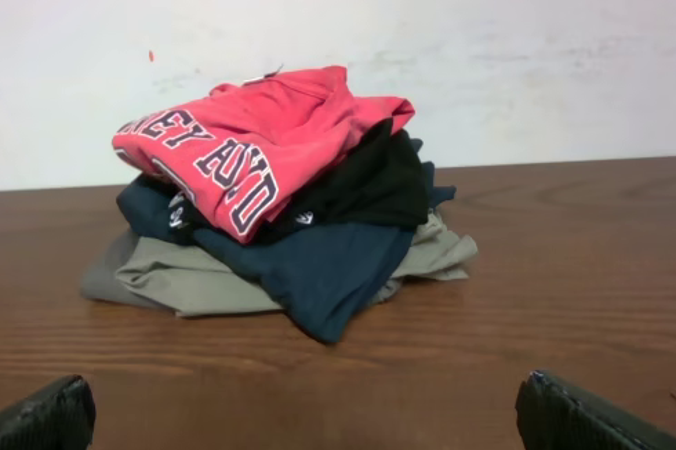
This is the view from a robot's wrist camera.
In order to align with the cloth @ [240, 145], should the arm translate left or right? Left.
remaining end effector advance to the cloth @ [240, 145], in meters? Around 0.263 m.
